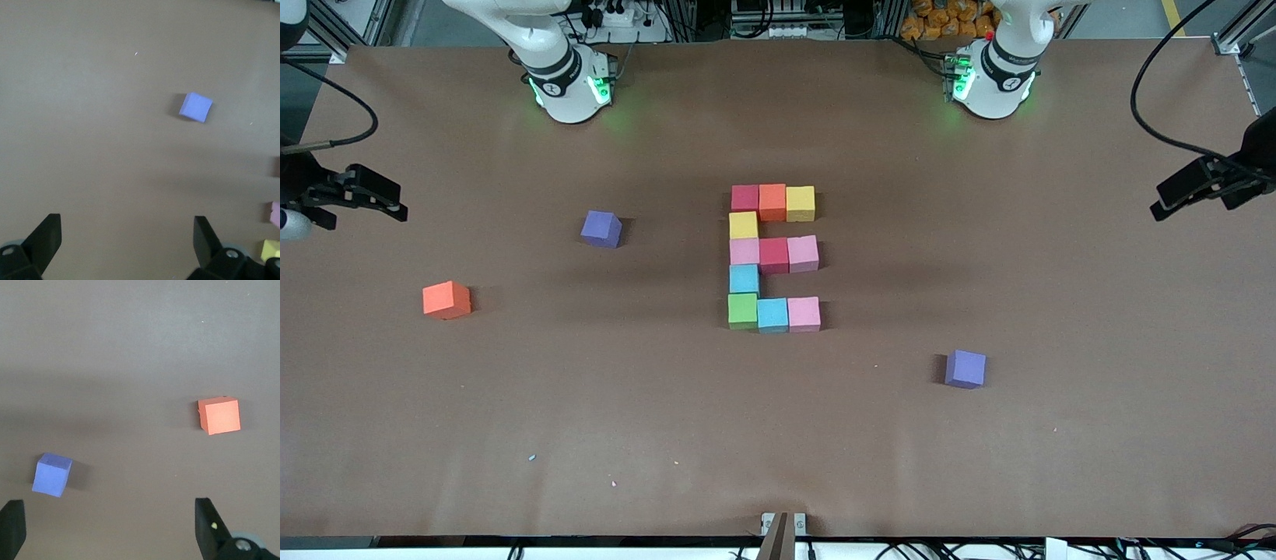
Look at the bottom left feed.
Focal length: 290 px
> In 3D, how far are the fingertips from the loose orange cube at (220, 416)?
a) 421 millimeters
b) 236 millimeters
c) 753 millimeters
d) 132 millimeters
a)
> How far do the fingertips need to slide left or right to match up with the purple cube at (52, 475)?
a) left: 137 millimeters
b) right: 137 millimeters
a)
